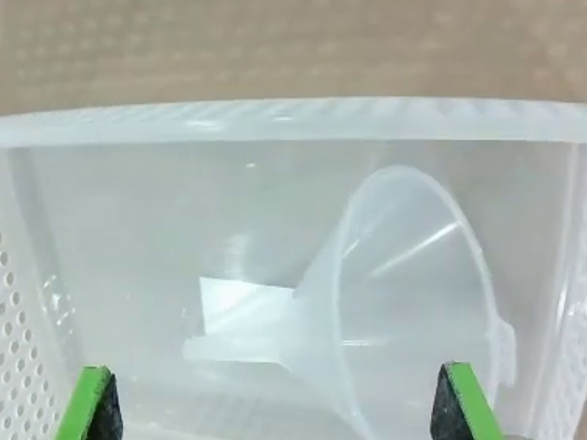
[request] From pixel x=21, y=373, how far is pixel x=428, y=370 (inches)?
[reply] 8.4
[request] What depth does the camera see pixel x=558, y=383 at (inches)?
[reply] 8.8
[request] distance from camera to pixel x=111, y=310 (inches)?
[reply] 10.9
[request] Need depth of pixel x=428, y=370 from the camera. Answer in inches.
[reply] 9.6
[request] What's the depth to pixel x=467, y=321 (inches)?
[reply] 9.0
